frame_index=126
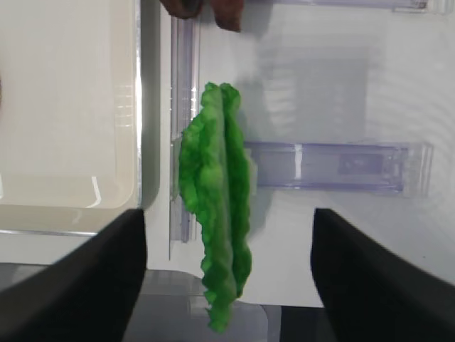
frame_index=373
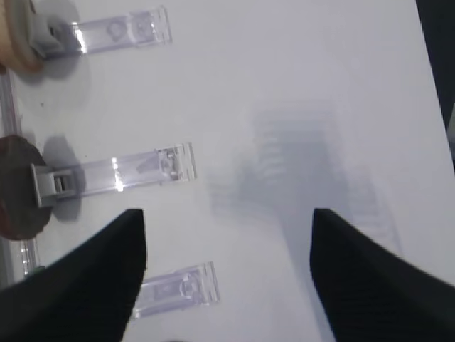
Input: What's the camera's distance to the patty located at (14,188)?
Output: Its depth is about 275 millimetres.
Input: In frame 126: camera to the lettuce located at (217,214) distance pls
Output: Around 126 millimetres.
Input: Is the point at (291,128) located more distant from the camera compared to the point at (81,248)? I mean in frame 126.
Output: yes
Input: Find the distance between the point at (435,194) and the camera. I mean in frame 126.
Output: It's 254 millimetres away.
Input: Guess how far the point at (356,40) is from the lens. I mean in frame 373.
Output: I'd say 368 millimetres.
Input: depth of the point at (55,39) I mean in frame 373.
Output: It's roughly 334 millimetres from the lens.
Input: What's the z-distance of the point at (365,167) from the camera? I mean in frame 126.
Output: Roughly 251 millimetres.
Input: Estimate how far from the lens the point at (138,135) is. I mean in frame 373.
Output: 354 millimetres from the camera.
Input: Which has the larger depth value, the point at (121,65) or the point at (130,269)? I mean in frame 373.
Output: The point at (121,65), by depth.
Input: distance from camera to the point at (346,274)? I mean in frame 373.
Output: Close to 92 millimetres.
